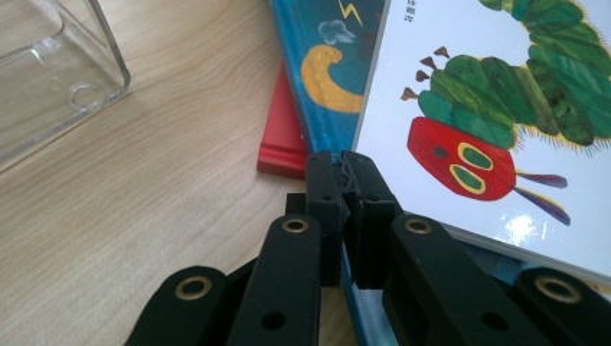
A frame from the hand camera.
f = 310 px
As the crow flies, the spot at pixel 453,169 to the white book near 505,108 is 0.038 m.
Of the two, the spot at pixel 554,72 and the spot at pixel 81,320, the one nearest the camera is the spot at pixel 81,320.
The spot at pixel 453,169 lies at roughly 0.100 m from the camera.
The white book near 505,108 lies at roughly 0.115 m from the camera.
Seen from the camera, of the spot at pixel 77,64 and the spot at pixel 585,134 the further one is the spot at pixel 77,64.
Measured point to point, the spot at pixel 585,274 and the spot at pixel 585,134 are 0.054 m apart.
